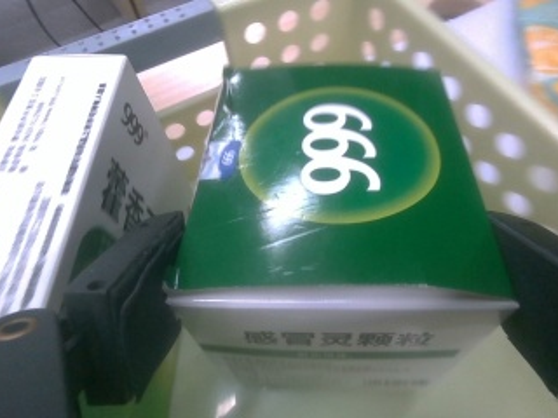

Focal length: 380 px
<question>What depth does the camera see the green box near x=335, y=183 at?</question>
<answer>Approximately 3 inches</answer>
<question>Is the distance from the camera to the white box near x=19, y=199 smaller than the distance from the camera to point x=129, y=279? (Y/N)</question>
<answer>N</answer>
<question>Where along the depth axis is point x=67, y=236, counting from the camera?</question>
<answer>Approximately 3 inches</answer>
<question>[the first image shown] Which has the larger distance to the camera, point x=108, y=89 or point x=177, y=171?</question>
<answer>Point x=177, y=171</answer>
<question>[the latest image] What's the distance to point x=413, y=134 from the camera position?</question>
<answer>Approximately 4 inches</answer>
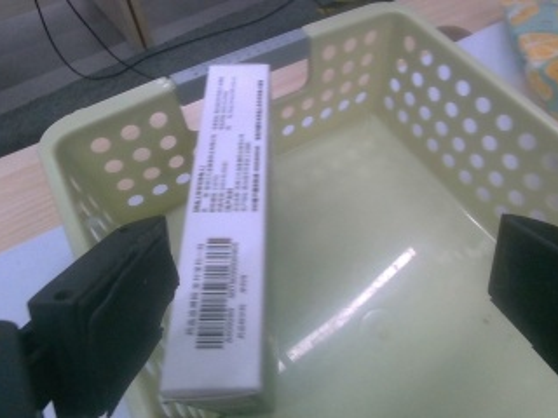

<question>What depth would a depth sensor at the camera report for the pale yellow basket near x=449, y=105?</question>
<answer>Approximately 9 inches</answer>
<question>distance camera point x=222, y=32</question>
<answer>Approximately 55 inches</answer>
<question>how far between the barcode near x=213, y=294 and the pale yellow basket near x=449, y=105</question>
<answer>Approximately 7 inches</answer>
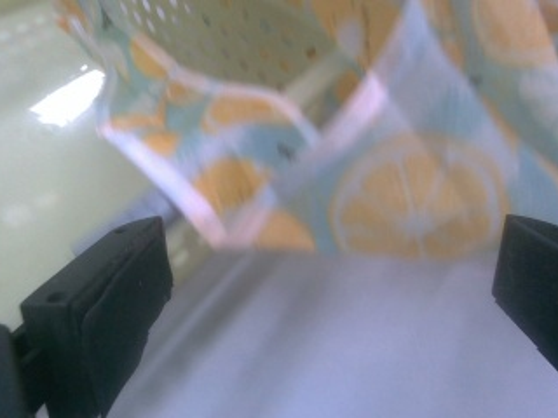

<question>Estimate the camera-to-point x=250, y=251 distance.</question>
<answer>Approximately 8 inches</answer>
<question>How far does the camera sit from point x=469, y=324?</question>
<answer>Approximately 7 inches</answer>
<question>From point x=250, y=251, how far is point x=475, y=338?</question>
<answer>Approximately 5 inches</answer>
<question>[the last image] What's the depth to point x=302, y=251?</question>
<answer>Approximately 8 inches</answer>
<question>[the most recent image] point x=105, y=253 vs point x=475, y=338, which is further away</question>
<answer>Point x=475, y=338</answer>
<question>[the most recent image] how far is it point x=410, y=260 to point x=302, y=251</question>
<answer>Approximately 2 inches</answer>
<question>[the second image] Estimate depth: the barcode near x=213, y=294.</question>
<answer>Approximately 5 inches</answer>
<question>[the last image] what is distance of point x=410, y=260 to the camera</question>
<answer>Approximately 8 inches</answer>
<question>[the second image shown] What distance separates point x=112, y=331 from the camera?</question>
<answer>Approximately 3 inches</answer>
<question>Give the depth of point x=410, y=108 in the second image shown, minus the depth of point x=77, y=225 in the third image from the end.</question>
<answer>6 inches</answer>
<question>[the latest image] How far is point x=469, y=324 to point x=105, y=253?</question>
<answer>Approximately 7 inches</answer>
